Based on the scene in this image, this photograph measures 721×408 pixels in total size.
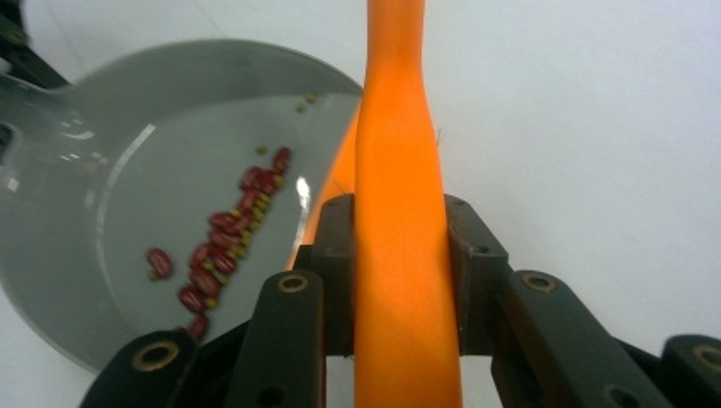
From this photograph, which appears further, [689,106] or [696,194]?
[689,106]

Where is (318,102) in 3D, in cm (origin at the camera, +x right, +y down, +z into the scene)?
(-2.6, -6.3, 23.2)

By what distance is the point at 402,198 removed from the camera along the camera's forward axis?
0.09 meters

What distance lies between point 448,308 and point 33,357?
0.19 m

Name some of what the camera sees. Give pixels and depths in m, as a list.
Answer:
- pan [111, 211]: 0.199 m
- orange handle [400, 255]: 0.084 m

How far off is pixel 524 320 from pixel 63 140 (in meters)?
0.24

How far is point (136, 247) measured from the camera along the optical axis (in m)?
0.19

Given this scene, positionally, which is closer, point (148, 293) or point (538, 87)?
point (148, 293)

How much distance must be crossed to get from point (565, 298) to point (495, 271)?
0.01m

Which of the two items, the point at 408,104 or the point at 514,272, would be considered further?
the point at 408,104

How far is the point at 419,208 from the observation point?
0.299ft

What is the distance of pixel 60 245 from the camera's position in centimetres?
18.3

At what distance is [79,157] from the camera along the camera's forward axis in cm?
20.4

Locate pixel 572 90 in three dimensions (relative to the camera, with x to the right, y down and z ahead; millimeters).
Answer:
(133, -71, 231)

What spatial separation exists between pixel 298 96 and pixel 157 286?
5.37 inches

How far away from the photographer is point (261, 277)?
0.585ft

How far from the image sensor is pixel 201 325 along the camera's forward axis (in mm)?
168

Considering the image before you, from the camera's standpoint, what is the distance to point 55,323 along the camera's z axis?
0.16 metres
